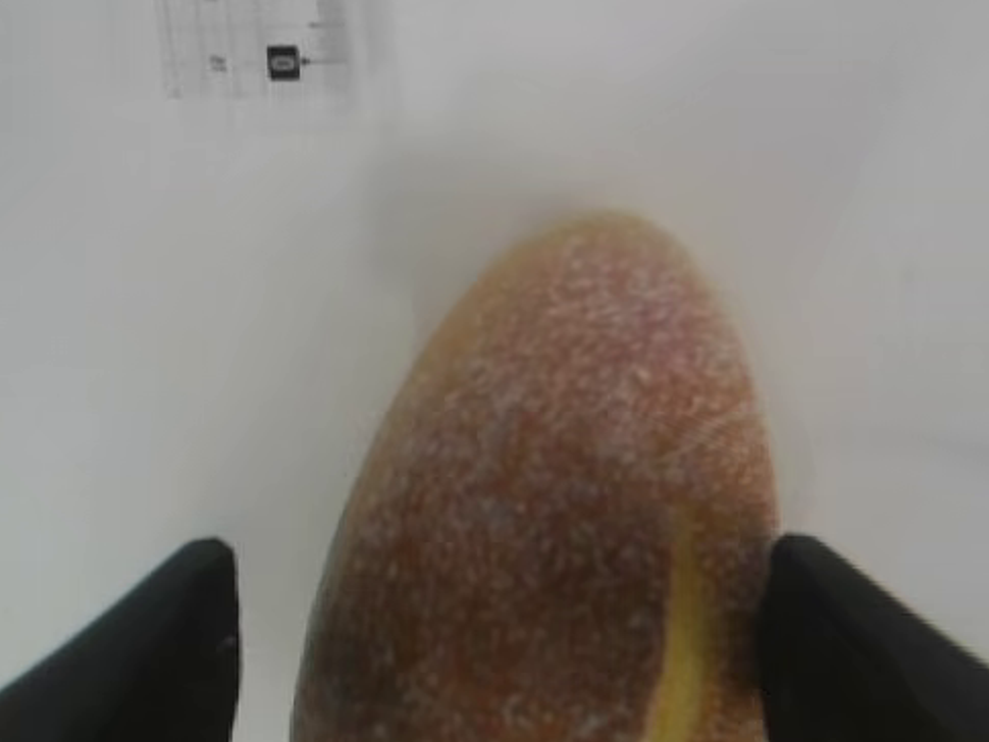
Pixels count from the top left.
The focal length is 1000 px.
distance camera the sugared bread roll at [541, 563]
10.9 cm
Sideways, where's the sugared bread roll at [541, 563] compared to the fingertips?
right 0.5 cm
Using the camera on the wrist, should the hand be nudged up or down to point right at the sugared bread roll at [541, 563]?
up
